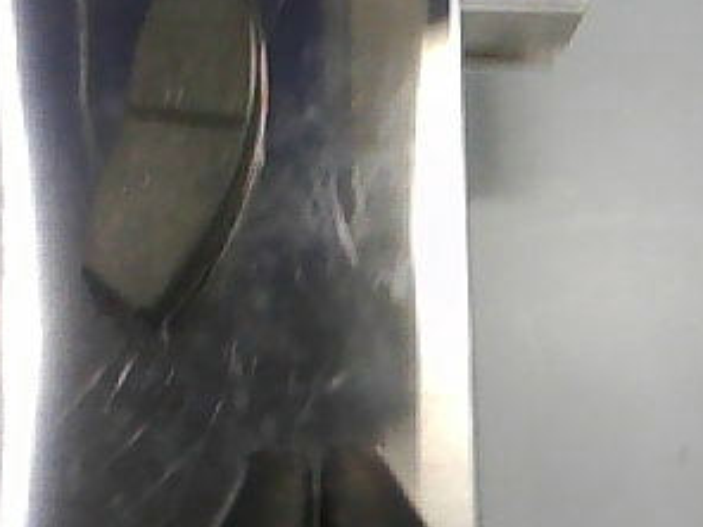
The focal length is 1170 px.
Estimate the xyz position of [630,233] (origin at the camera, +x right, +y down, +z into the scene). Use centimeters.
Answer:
(26.0, -2.8, 110.8)

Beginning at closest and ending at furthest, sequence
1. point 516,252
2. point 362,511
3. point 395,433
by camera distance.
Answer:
point 362,511
point 395,433
point 516,252

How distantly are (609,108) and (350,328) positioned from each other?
930 millimetres

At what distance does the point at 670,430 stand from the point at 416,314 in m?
0.839

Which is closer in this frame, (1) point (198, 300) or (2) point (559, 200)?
(1) point (198, 300)

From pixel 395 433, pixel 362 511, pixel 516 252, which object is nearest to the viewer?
pixel 362 511

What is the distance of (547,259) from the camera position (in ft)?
3.662

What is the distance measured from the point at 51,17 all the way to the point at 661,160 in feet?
2.954

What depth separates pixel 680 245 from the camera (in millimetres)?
1124

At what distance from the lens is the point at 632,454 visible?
41.00 inches

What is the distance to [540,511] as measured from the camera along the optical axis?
1.032 metres

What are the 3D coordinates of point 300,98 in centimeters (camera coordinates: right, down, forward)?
(-1.3, -4.3, 30.3)

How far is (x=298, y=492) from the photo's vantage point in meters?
0.105

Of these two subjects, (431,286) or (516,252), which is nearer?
(431,286)

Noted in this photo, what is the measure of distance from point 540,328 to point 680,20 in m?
0.368

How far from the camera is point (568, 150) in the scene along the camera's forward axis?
1.150 metres

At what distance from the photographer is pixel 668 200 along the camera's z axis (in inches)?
44.38

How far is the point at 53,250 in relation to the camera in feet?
0.965

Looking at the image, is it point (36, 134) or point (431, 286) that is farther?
point (36, 134)

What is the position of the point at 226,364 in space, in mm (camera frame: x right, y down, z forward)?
(-30, 24, 279)

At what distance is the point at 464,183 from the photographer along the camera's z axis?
292 mm

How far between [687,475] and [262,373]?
851 millimetres
